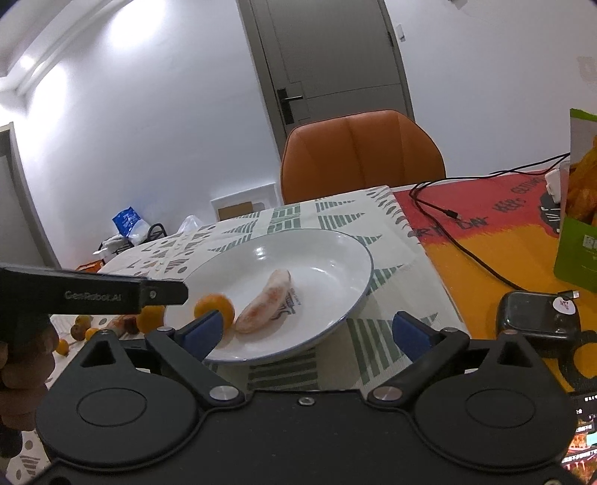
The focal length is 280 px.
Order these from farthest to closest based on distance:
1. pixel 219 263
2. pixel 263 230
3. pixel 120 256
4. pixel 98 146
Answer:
pixel 98 146 > pixel 120 256 > pixel 263 230 > pixel 219 263

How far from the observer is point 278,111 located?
1.582 m

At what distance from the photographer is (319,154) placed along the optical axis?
0.774 meters

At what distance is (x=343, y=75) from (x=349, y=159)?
1038 millimetres

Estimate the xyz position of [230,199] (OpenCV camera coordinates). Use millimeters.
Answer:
(-508, -312, 1802)

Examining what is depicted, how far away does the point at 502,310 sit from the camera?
17.1 centimetres

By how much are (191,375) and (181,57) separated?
2026 millimetres

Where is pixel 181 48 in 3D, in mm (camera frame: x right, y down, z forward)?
(-834, -1318, 1368)

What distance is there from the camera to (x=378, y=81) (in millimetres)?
1471

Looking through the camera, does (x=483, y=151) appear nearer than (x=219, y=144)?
Yes

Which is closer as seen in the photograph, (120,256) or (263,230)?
(263,230)

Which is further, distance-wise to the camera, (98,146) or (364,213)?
(98,146)

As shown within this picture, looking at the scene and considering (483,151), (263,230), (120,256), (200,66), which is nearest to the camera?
(263,230)

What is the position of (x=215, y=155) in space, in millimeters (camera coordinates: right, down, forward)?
(-607, -602, 1712)

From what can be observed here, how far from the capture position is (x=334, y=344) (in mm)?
217

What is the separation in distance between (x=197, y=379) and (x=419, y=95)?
1.721 metres

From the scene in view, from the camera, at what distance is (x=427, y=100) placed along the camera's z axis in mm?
1287

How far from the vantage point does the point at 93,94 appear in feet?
4.746

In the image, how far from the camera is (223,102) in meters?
1.554

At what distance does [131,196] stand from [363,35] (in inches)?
79.43

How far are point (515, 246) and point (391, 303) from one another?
0.597 ft

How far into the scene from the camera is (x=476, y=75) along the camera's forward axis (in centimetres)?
75.0

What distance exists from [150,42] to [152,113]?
0.564 meters
